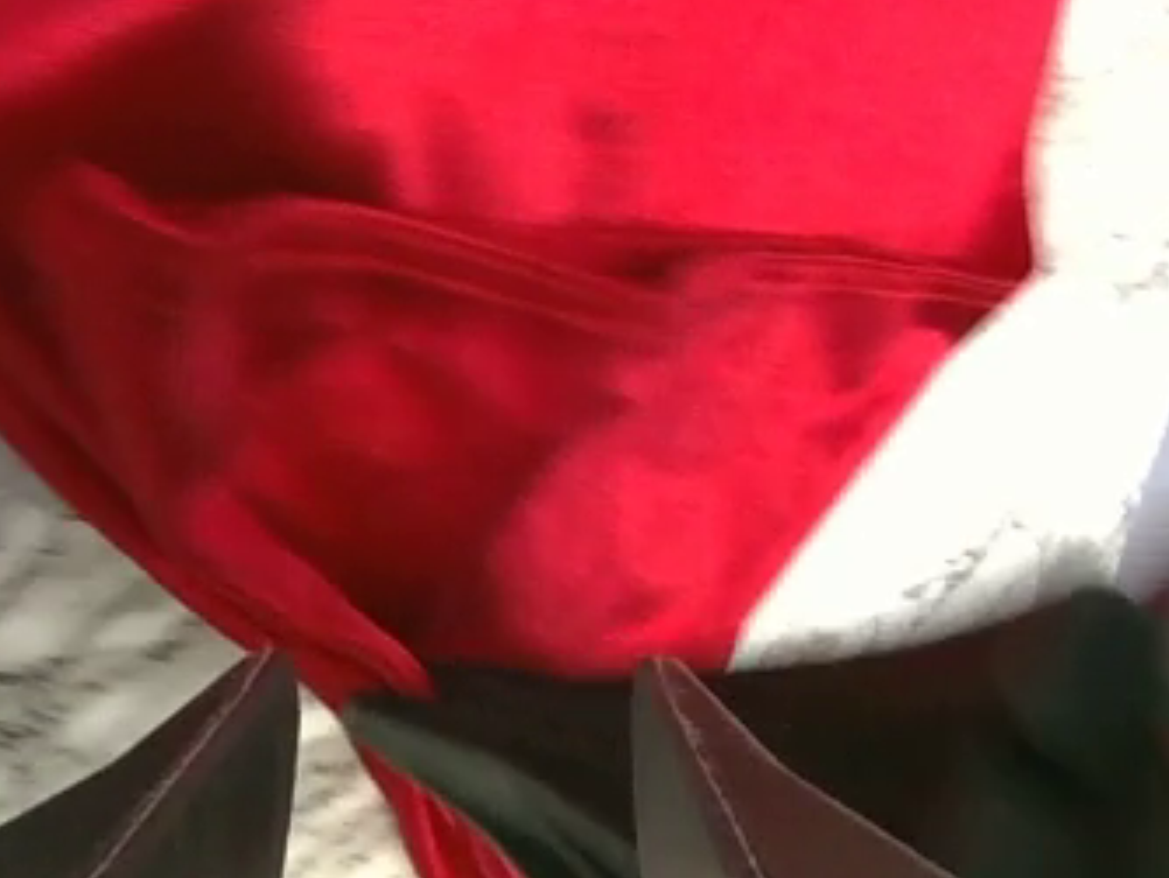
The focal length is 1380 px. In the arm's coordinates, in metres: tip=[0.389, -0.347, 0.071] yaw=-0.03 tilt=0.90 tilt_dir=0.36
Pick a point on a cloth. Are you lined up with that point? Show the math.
Cloth: at (435, 148)
Spot straight below the gripper: (192, 535)
Error right in the picture: about 0.054 m
Error up in the picture: about 0.036 m
Picture right, in the arm's axes = (cos(yaw), sin(yaw)) = (cos(-0.03), sin(-0.03)) = (1.000, -0.030)
Picture up, in the arm's axes = (-sin(yaw), cos(yaw)) = (0.030, 1.000)
Move = error right * picture right + error up * picture up = 0.054 * (1.000, -0.030) + 0.036 * (0.030, 1.000) = (0.055, 0.034) m
Target = tip + move = (0.389, -0.347) + (0.055, 0.034) = (0.444, -0.313) m
Length of the move = sqrt(0.055^2 + 0.034^2) = 0.065 m
Lined up (within 0.02 m)? 0.065 >= 0.02, so no
